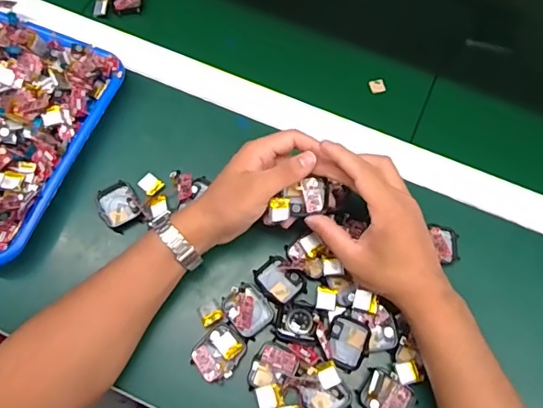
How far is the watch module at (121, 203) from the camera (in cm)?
48.2
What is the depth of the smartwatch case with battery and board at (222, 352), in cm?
43.4
